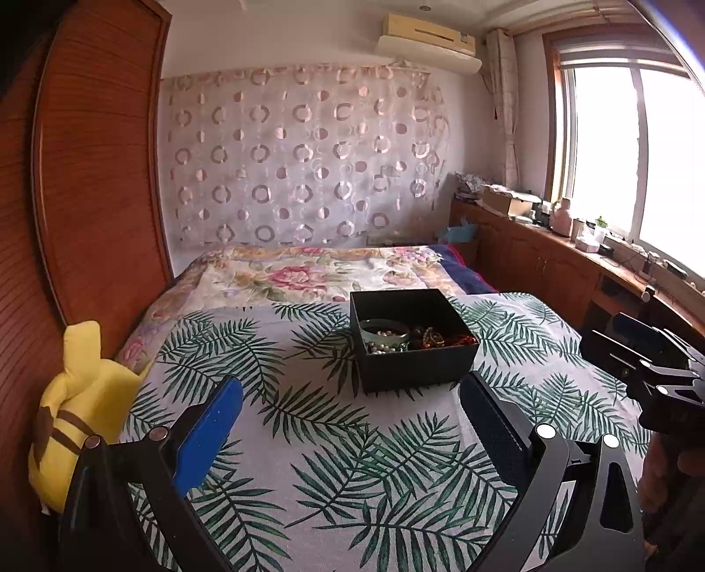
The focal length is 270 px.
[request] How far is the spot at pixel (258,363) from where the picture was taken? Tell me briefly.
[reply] About 31.6 cm from the camera.
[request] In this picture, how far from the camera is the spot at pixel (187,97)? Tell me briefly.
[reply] 136.0 cm from the camera.
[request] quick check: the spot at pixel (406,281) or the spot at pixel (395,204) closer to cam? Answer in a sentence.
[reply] I'd say the spot at pixel (406,281).
